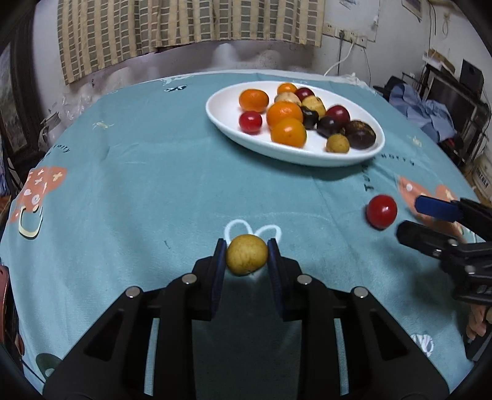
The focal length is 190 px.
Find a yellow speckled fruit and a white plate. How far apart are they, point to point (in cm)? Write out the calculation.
Yellow speckled fruit: pixel (246, 254), depth: about 10.7 cm
White plate: pixel (223, 107), depth: about 25.5 cm
Offset across the image: about 16.7 cm
Depth offset = 25.5 - 10.7 = 14.8 cm
Distance = sqrt(offset across the image^2 + depth offset^2) = sqrt(16.7^2 + 14.8^2) = 22.3 cm
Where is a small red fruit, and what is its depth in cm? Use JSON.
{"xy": [303, 92], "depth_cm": 26.0}
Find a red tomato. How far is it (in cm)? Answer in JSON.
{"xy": [381, 210], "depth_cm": 13.3}
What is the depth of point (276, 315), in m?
0.100
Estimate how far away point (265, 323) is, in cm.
9.6
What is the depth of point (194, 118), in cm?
25.9
